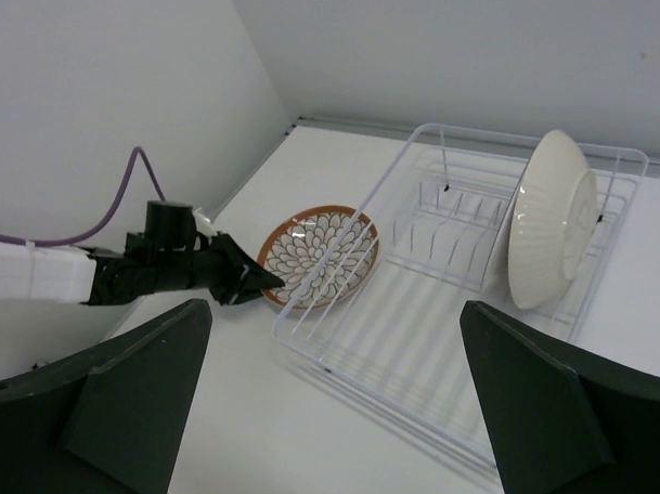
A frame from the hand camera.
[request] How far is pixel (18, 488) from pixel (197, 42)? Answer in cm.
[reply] roughly 98.9 cm
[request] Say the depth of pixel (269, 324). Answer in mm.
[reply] roughly 667 mm
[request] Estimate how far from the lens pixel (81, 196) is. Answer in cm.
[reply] roughly 80.3 cm
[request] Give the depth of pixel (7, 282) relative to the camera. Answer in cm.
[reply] roughly 39.7 cm
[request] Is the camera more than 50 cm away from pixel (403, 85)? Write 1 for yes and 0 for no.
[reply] 1
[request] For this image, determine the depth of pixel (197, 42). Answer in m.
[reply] roughly 0.904 m
